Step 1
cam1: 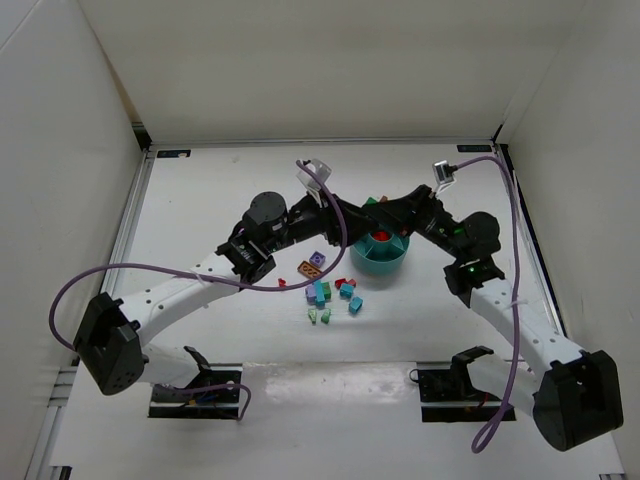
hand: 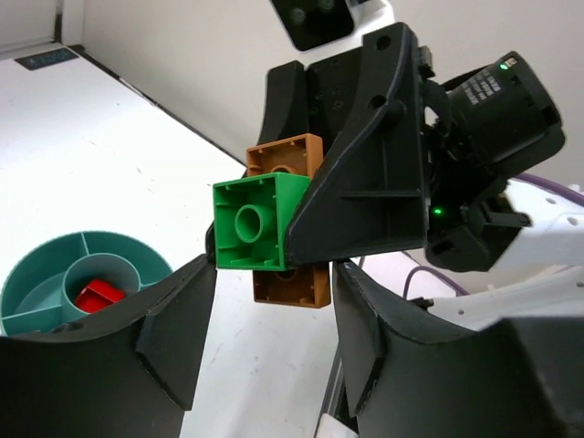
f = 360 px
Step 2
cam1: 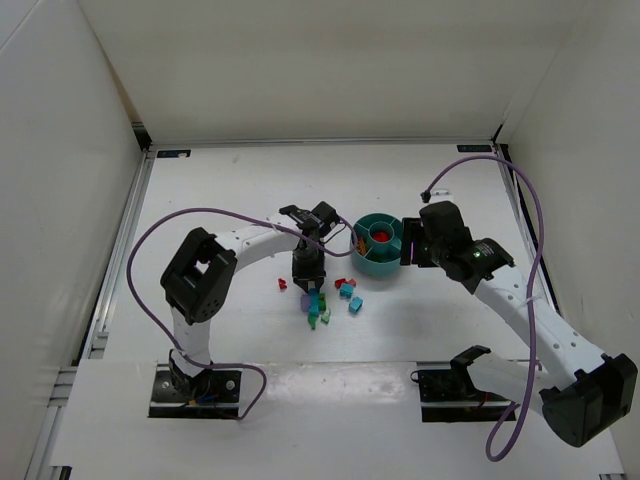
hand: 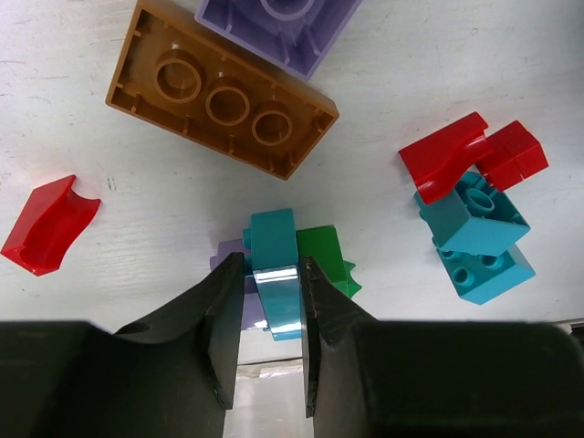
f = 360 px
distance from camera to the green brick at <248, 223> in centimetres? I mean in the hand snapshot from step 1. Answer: It's roughly 12.9 cm from the lens.
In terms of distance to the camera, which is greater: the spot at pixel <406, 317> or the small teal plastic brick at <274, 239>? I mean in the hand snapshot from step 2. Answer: The spot at pixel <406, 317> is further away.
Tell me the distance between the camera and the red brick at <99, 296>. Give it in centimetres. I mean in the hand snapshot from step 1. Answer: Estimated at 33.4 cm.
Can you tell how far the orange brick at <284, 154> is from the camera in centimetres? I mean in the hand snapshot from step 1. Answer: Depth: 14.1 cm.
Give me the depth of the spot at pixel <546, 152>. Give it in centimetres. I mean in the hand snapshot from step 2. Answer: Roughly 15.4 cm.
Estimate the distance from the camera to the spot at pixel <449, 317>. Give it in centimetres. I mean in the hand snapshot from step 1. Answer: 41.7 cm from the camera.
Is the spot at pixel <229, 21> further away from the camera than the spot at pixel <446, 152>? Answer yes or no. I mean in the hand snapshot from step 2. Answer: No.
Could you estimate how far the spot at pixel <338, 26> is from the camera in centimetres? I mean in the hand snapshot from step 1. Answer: 20.1 cm, roughly.
